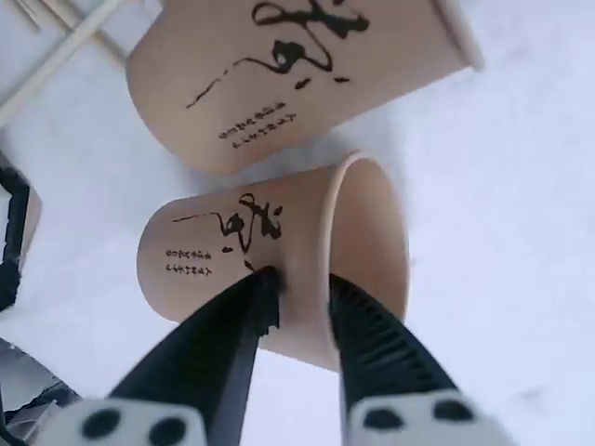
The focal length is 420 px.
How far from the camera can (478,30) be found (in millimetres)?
149

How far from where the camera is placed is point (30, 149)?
217 mm

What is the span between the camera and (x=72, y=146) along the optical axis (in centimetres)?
21.0
